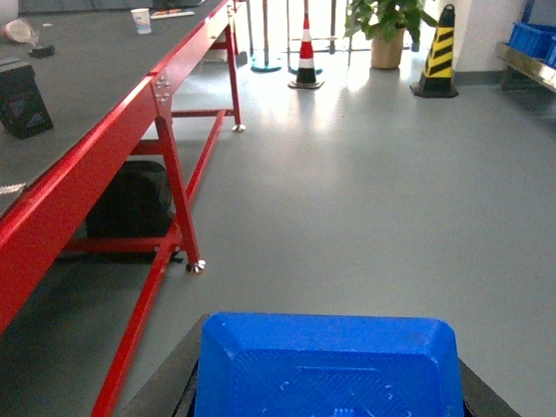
Input: Need depth of pixel (317, 382) from the camera. Measure in millimeters. Tell me briefly.
Output: 60 mm, roughly.
Input: Need depth of pixel (142, 324) from the camera. Measure in millimeters. Tell me briefly.
Output: 1265 mm, roughly.
Input: Need depth of pixel (336, 412) from the camera. Measure in millimeters. Tell me briefly.
Output: 59 mm, roughly.
Input: Need depth of pixel (14, 266) from the camera. Measure in millimeters. Tell me briefly.
Output: 568 mm, roughly.
Input: Need depth of pixel (262, 376) from the camera. Measure in millimeters. Tell me briefly.
Output: 60 mm, roughly.
Input: Need depth of pixel (394, 357) from the camera. Measure in millimeters. Tell me briefly.
Output: 61 mm, roughly.
Input: Where along the depth axis is pixel (19, 132), counting from the camera in millimeters? Answer in a sentence.
Output: It's 811 mm away.
Input: Please compute the straight-line distance between pixel (262, 376) and pixel (394, 357). Measure in millimeters. Tell me briefly.
Output: About 21 mm apart.
